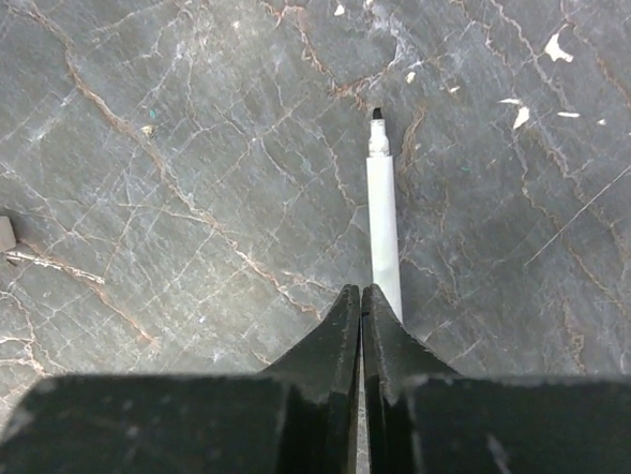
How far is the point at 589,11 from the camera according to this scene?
148mm

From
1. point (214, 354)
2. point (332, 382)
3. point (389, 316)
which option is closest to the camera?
point (332, 382)

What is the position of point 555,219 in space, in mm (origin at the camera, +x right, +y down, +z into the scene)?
(90, -7, 165)

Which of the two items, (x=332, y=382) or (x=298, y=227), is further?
(x=298, y=227)

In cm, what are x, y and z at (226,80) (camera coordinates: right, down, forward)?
(-2.9, -5.1, 15.7)

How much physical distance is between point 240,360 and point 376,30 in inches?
5.05

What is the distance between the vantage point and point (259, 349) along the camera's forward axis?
0.586 feet

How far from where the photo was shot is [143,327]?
0.178 meters

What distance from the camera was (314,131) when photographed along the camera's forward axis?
16.0cm

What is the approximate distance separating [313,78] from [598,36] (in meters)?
0.100

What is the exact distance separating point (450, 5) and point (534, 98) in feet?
0.140

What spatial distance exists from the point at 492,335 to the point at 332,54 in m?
0.120

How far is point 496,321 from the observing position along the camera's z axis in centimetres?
17.4

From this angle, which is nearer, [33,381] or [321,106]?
[321,106]

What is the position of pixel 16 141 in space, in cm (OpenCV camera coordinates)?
(-9.8, -3.1, 16.3)

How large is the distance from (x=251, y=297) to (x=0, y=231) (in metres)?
0.084

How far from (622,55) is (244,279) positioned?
0.513 feet

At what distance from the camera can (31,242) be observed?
17.1 centimetres

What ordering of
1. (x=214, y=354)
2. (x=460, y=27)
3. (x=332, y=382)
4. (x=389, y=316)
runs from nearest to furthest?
(x=332, y=382)
(x=389, y=316)
(x=460, y=27)
(x=214, y=354)

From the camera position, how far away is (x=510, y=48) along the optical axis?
0.498ft

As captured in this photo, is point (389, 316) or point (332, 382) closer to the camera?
point (332, 382)

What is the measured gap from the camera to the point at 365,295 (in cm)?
13.3

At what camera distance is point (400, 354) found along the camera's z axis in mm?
88
